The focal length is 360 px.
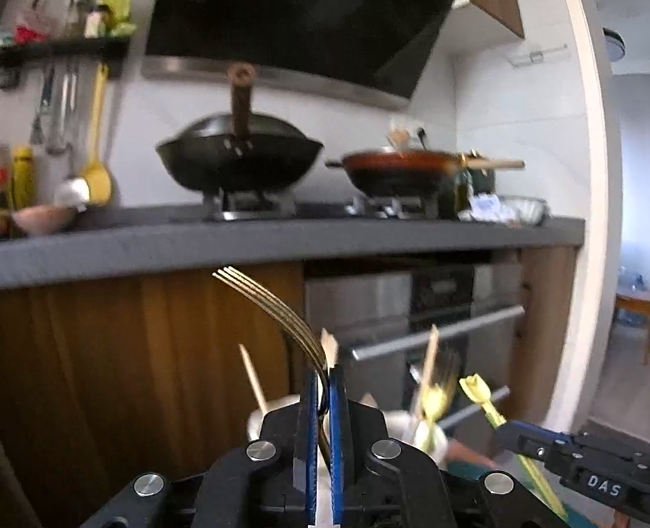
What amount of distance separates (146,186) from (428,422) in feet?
2.882

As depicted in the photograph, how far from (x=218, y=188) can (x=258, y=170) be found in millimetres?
85

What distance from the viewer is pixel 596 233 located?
0.955 m

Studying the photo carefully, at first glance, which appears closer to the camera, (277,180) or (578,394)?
(277,180)

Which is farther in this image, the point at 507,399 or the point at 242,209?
the point at 507,399

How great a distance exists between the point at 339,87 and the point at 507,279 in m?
0.764

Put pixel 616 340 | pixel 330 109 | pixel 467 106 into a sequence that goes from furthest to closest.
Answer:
1. pixel 616 340
2. pixel 467 106
3. pixel 330 109

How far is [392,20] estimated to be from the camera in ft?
3.098

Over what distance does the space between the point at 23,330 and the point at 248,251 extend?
0.979ft

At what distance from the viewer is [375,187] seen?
35.99 inches

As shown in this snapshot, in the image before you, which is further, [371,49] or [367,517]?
[371,49]

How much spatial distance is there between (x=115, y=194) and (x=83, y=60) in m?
0.389

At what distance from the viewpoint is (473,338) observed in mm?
732

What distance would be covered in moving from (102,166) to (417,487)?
0.971 m

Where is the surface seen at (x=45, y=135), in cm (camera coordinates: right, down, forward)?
(-68.6, -33.3, 65.9)

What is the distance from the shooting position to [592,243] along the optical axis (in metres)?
0.969

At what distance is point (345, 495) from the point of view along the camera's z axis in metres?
0.066

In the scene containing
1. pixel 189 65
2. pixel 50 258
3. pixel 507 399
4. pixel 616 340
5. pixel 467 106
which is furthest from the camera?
pixel 616 340

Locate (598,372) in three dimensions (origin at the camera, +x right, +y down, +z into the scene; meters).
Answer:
(1.111, 0.415, 1.112)

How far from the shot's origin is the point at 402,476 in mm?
68

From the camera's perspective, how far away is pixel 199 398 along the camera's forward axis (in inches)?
17.23

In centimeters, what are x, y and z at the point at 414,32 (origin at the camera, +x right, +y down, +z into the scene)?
(29.1, -77.0, 99.8)

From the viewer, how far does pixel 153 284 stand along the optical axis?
39.2 cm
